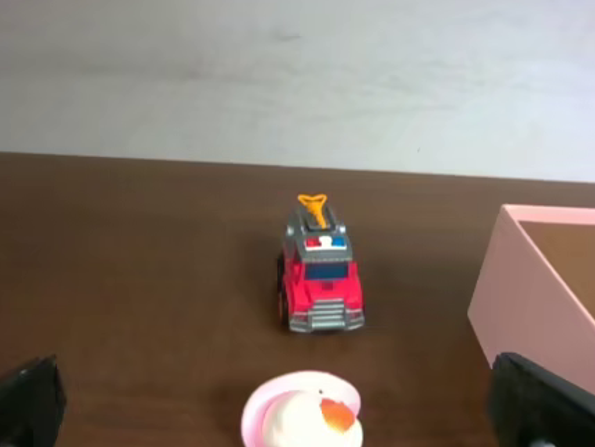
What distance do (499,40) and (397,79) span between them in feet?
0.41

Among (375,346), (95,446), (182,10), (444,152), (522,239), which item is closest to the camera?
(95,446)

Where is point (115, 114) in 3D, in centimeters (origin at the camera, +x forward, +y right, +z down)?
(60.4, -24.9, -14.9)

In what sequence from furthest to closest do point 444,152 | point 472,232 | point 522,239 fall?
point 444,152 → point 472,232 → point 522,239

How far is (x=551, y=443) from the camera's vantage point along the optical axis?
3.05 inches

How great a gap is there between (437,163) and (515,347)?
0.36 m

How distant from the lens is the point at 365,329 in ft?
1.17

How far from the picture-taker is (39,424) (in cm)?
8.5

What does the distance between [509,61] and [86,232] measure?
0.53m

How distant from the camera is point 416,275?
418 mm

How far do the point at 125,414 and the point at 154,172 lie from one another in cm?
37.6

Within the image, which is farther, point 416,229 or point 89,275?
point 416,229

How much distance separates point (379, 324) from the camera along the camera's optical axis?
0.36 metres

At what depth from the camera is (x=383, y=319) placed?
1.200 ft

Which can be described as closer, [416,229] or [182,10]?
[416,229]

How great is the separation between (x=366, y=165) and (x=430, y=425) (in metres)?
0.40

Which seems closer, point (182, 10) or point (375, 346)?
point (375, 346)

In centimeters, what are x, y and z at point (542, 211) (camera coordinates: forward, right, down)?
(32.2, 17.2, -0.8)

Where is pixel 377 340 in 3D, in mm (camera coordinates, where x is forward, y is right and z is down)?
(345, 61, 89)

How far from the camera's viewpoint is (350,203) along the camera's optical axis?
1.764 ft

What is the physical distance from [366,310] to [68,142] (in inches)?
19.56

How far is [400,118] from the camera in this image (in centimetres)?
59.0

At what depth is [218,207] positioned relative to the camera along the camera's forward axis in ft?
1.70
